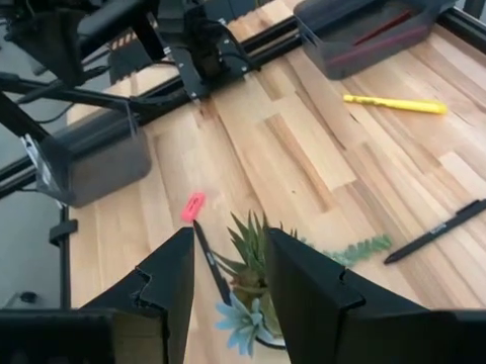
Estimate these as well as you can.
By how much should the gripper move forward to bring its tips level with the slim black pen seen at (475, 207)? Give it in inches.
approx. 9.8 in

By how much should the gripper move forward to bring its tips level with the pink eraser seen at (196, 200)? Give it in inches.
approx. 15.3 in

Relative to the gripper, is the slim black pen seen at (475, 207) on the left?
no

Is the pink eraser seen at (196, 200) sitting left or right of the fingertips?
left

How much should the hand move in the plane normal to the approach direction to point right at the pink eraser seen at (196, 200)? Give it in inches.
left by 0.8 in / down by 6.1 in

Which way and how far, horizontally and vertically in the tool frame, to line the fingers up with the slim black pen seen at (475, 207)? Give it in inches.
right by 12.1 in / down by 4.0 in

